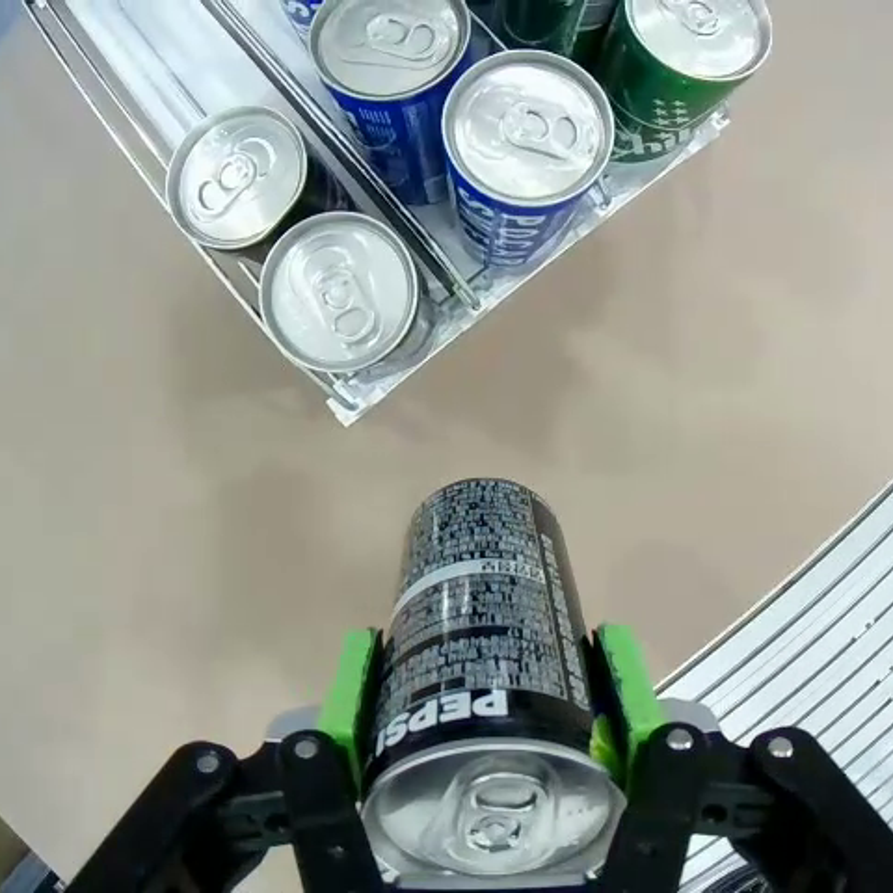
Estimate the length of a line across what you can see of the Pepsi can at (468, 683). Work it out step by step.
Physical span: about 4.1 cm
Edge pixels: (378, 683), (588, 683)
Span in the image = 588 - 378 = 210 px
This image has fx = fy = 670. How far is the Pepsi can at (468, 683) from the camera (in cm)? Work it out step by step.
Depth = focal length * physical span / span in the image = 670 * 4.1 / 210 = 13.1 cm
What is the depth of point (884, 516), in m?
0.490
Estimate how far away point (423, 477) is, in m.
0.341
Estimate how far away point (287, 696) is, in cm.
35.6
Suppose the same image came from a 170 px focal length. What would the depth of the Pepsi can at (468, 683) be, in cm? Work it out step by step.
Depth = focal length * physical span / span in the image = 170 * 4.1 / 210 = 3.3 cm
